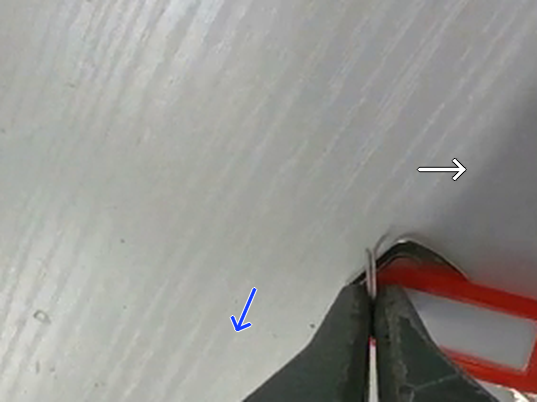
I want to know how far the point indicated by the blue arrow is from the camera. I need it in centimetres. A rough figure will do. 17cm.
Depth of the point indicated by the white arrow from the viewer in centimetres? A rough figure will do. 14cm.
